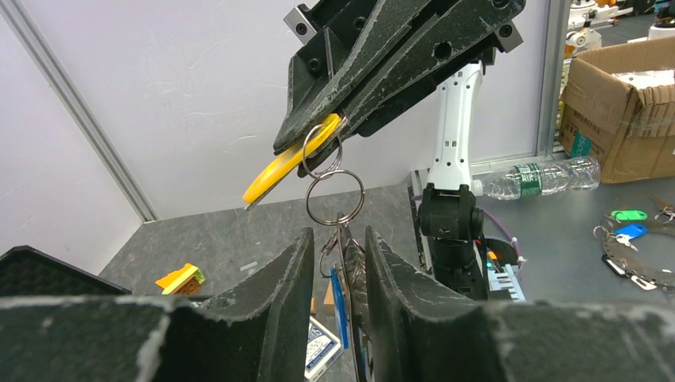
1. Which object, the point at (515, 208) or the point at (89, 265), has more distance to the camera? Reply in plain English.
That's the point at (89, 265).
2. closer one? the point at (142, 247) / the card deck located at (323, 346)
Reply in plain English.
That would be the card deck located at (323, 346).
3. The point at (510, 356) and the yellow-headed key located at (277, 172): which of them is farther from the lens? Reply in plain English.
Probably the yellow-headed key located at (277, 172).
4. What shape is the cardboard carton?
Box-shaped
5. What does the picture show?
Black robotic grippers are handling keys on metal rings above a grey work surface, with white panels, a plastic bottle and a cardboard box behind.
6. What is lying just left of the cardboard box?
A clear plastic bottle
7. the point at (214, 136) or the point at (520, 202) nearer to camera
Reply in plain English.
The point at (520, 202) sits closer.
